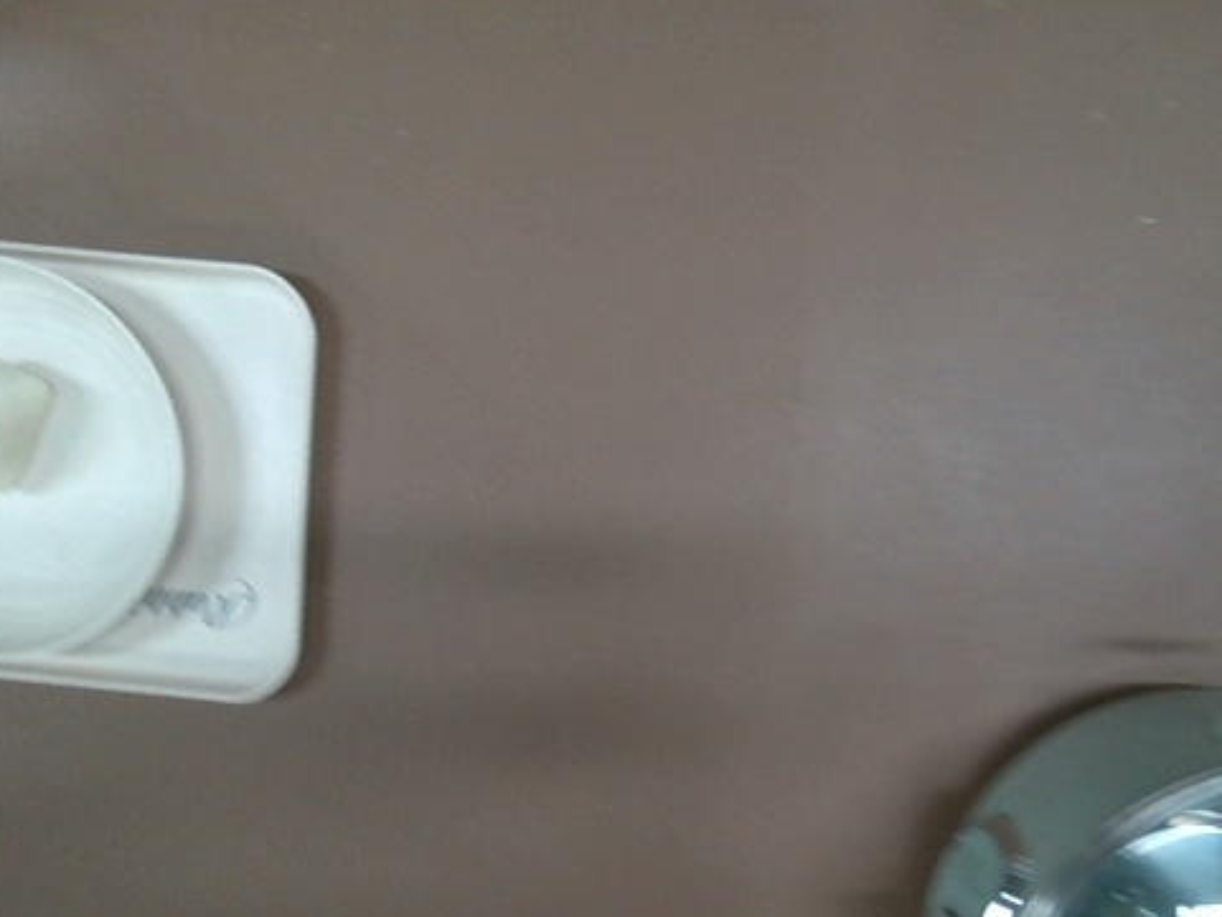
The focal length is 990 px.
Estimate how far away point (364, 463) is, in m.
0.501
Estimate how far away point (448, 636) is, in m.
0.509
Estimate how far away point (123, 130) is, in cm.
48.8
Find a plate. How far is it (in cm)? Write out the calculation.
Pixel: (31, 570)
Edge pixels: (53, 275), (53, 651)
Span in the image = 651 − 275 = 376 px
Physical span ≈ 19.3 cm
Distance = focal length × physical span ÷ span in the image = 990 × 19.3 ÷ 376 = 50.8 cm
